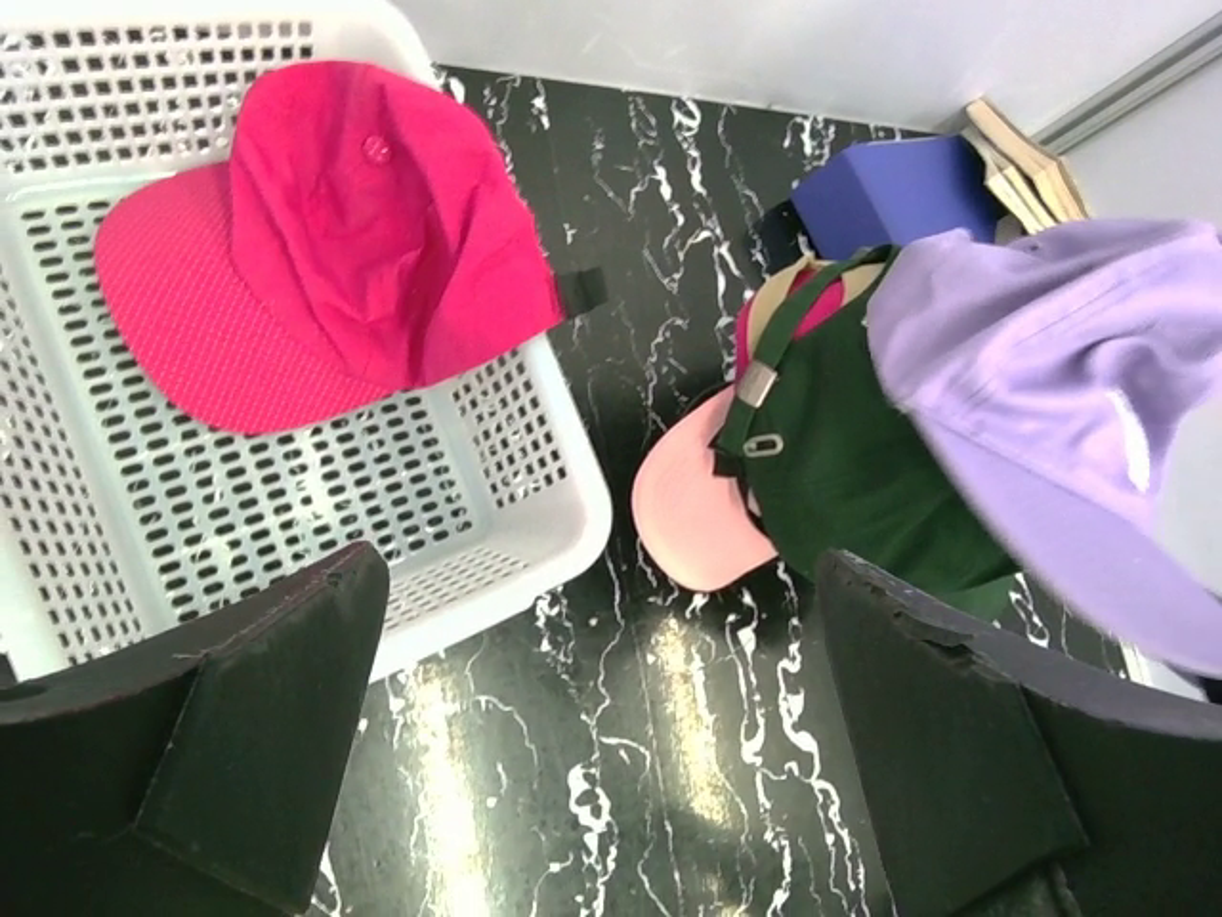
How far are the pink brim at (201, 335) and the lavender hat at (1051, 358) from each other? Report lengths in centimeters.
about 40.8 cm
